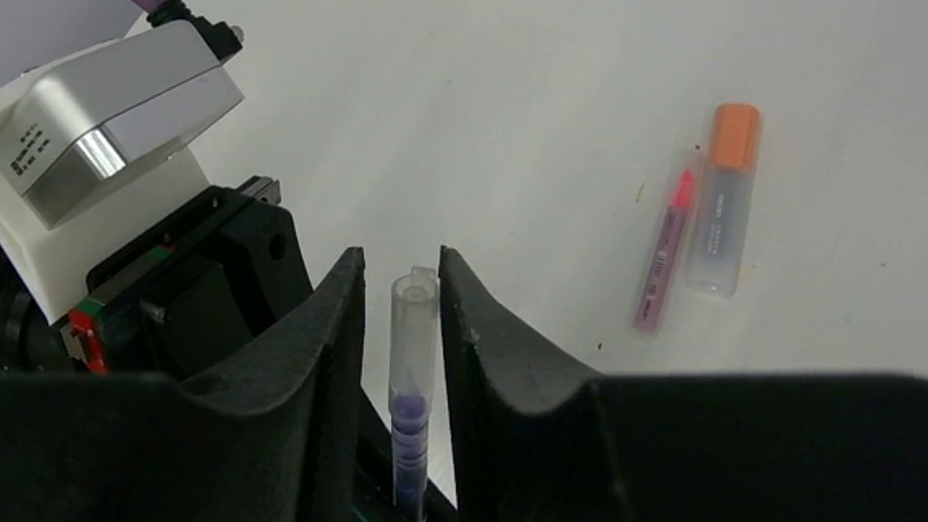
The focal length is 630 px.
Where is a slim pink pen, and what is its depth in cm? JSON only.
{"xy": [649, 309], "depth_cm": 35.1}
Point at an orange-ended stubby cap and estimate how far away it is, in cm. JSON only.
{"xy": [736, 126], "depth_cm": 37.0}
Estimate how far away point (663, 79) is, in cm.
41.4
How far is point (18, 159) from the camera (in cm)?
13.0
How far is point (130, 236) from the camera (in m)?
0.16
